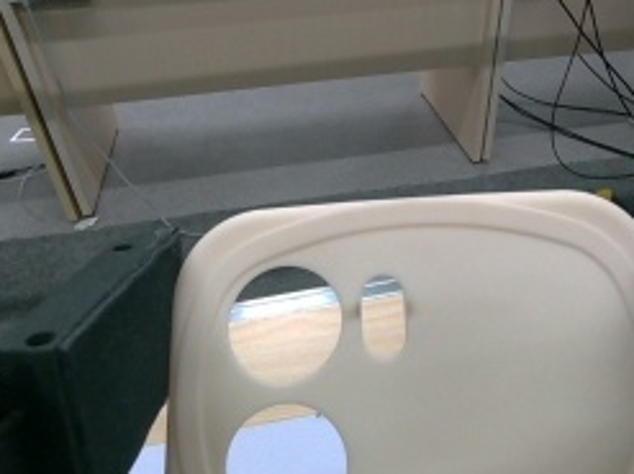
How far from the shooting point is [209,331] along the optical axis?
9.0 cm

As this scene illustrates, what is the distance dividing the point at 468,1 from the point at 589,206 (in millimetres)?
1503

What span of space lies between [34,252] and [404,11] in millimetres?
1168

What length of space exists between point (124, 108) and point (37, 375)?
7.605 ft

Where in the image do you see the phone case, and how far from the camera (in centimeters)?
[440, 359], 8.9 centimeters

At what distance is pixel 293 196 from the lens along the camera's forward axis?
166.1 centimetres

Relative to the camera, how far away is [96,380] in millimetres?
72

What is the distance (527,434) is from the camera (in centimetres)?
8.8

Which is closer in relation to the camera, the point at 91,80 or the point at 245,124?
the point at 91,80

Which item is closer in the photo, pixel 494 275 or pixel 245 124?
pixel 494 275

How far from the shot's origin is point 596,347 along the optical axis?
87 millimetres

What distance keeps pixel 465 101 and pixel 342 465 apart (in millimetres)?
1579

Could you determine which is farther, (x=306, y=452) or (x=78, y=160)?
(x=78, y=160)

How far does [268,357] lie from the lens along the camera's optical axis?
37.2 centimetres

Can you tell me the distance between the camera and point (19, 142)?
204.1cm

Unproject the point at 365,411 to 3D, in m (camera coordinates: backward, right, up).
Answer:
(-0.090, 0.008, -0.028)

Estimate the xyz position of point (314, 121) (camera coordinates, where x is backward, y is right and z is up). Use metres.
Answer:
(-2.032, -0.005, 0.422)

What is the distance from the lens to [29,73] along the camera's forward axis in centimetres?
136.1
